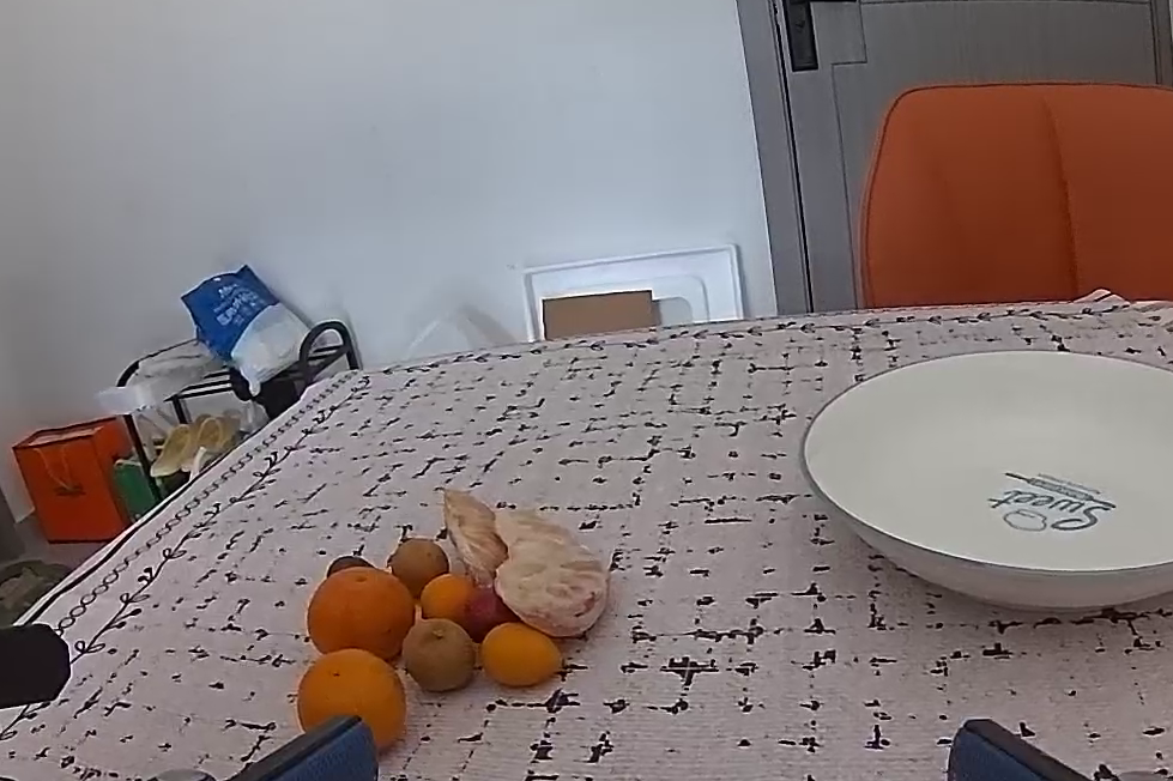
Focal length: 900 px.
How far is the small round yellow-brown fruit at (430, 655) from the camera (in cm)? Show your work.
Physical span ≈ 2.7 cm
Opposite edges: (403, 655), (477, 655)
Apparent span = 477 - 403 = 74 px
Distance from the camera = focal length · physical span / apparent span = 900 · 2.7 / 74 = 32.8 cm
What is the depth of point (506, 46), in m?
1.67
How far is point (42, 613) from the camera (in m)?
0.41
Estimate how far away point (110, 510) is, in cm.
221.7
